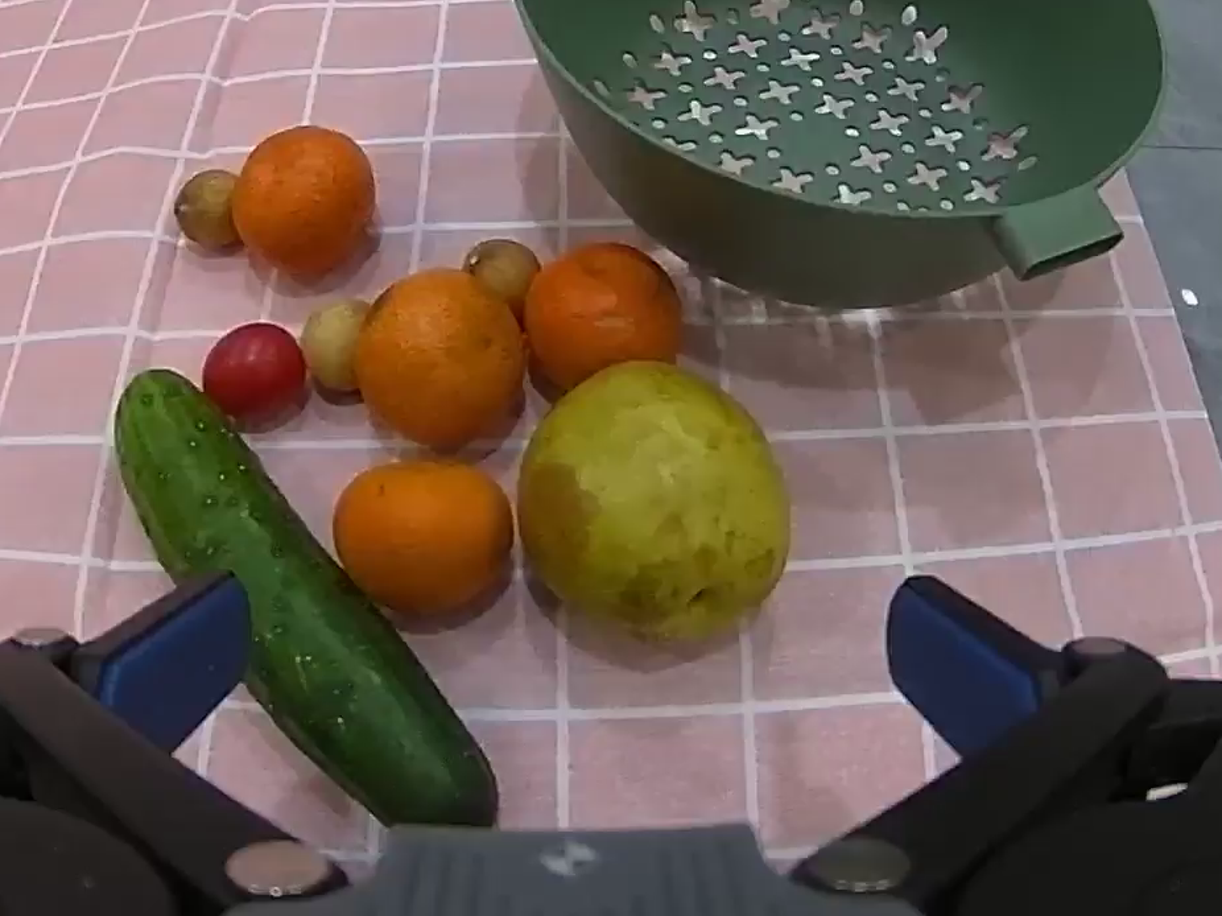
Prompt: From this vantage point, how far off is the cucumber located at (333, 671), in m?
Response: I'd estimate 0.212 meters.

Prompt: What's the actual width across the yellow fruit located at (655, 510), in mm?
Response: Around 63 millimeters, I'd say.

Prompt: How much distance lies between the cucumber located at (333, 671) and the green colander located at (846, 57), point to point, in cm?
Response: My estimate is 27.5 centimeters.

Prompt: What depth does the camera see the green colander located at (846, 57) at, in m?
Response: 0.347 meters.

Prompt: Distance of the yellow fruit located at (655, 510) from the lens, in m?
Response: 0.203 meters or so.

